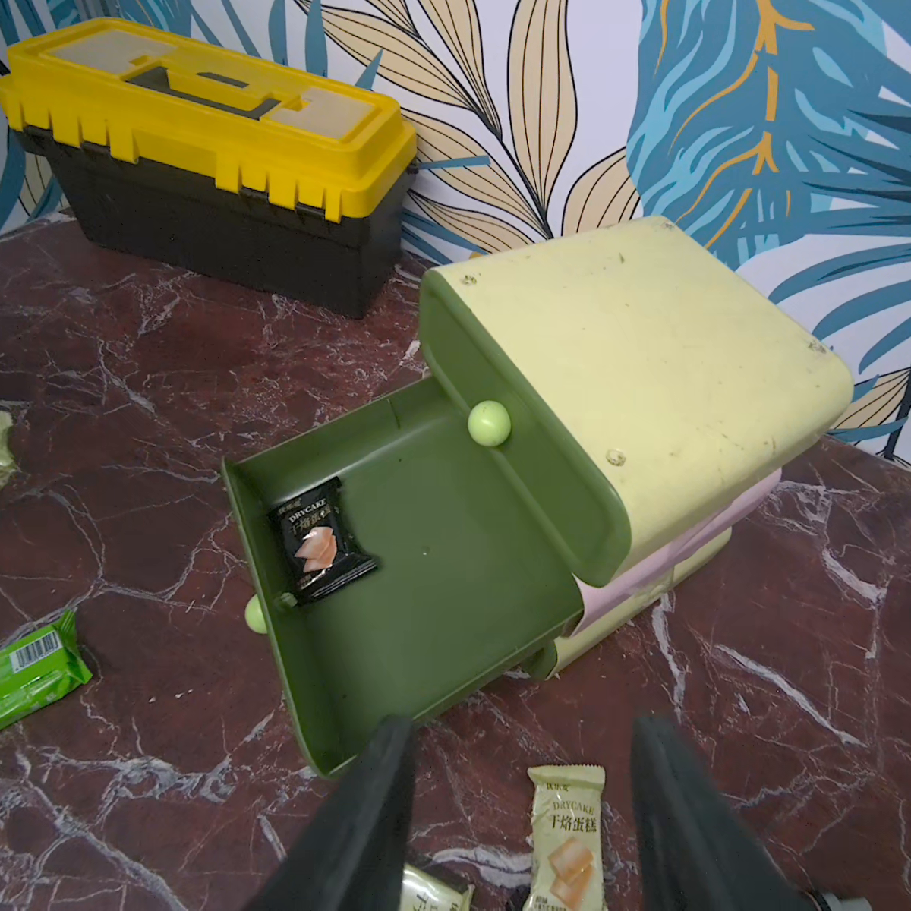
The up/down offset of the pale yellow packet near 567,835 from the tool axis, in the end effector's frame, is 26.2 cm down.
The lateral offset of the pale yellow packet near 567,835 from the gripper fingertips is 2.8 cm right.
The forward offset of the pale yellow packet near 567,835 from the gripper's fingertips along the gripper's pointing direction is 12.6 cm.
